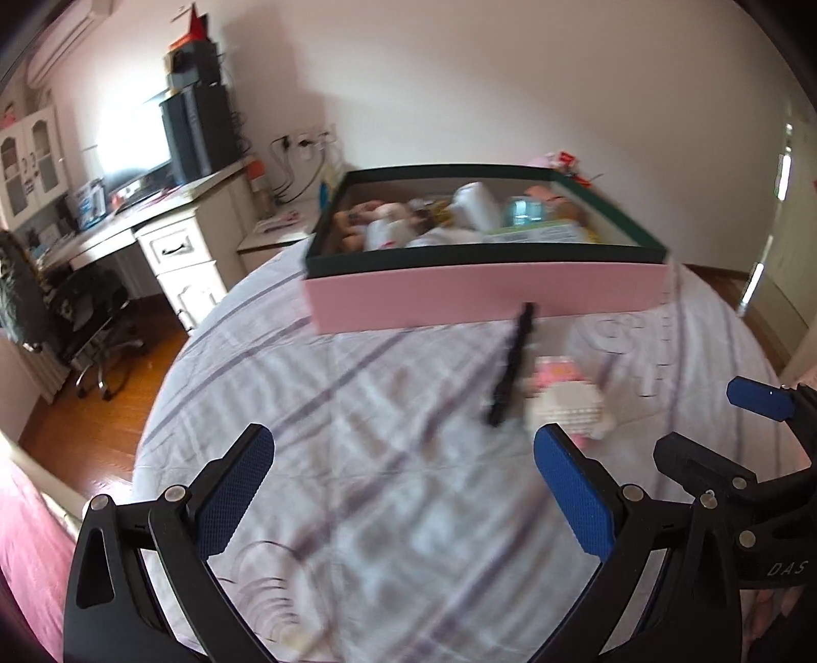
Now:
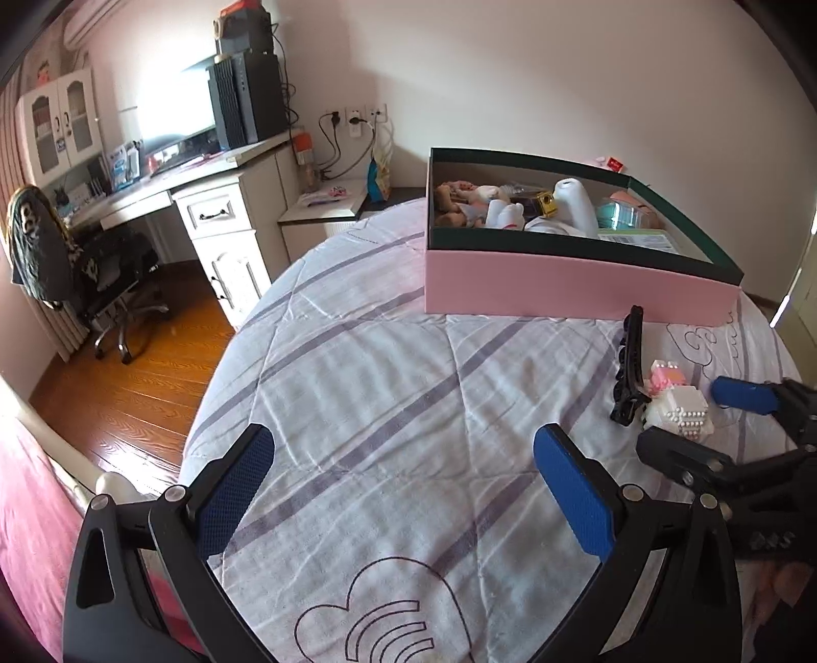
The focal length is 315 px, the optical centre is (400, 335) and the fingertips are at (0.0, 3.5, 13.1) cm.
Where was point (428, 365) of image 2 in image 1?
[308, 381]
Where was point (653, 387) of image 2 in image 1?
[532, 386]
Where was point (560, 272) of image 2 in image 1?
[440, 281]
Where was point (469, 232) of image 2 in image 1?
[343, 257]
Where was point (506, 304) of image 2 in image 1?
[392, 318]
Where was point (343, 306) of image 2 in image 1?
[251, 335]
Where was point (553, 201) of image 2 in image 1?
[448, 209]
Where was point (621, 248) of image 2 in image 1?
[511, 247]
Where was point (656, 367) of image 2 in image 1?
[541, 364]
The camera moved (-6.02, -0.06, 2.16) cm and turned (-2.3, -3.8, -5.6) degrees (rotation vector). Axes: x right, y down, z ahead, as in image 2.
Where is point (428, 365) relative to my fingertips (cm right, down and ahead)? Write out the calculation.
In image 1: (308, 381)
Lens distortion: small
Corrected for the turn = (308, 381) rotated by (2.3, 3.8, 5.6) degrees = (327, 360)
Shift in x = 327 - 428 = -101 px
Pixels from centre = 327 - 400 = -73 px
Depth = (focal length * move right - pixels from centre * move ahead) / shift = (315 * (-6.02) - (-73) * 2.16) / (-101) = (-1896.3 - (-157.68)) / (-101) = -1738.62 / (-101) = 17.2 cm
Right of the camera = (x - centre x) * depth / focal length = (428 - 400) * 17.2 / 315 = 1.5 cm
Down from the camera = (y - centre y) * depth / focal length = (365 - 335) * 17.2 / 315 = 1.6 cm
From the fingertips = (right, down, depth) - fingertips = (1.5, 1.6, 17.2) - (0.0, 3.5, 13.1) = (1.5, -1.9, 4.1) cm
Between the fingers? no
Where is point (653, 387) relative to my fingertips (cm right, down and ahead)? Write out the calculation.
In image 1: (532, 386)
Lens distortion: too large to triangulate
Depth by eye ≈ 13.2 cm
Right of the camera ≈ 14.1 cm
Down from the camera ≈ 2.9 cm
From the fingertips = (right, down, depth) - fingertips = (14.1, 2.9, 13.2) - (0.0, 3.5, 13.1) = (14.1, -0.6, 0.1) cm
Between the fingers? no
